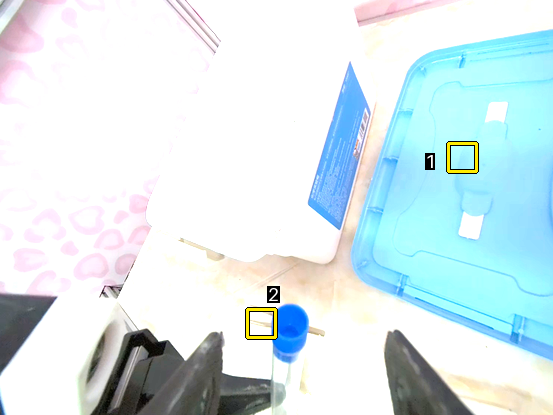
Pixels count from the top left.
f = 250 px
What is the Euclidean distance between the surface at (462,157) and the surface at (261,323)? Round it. 35 cm
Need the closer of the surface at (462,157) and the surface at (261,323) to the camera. the surface at (462,157)
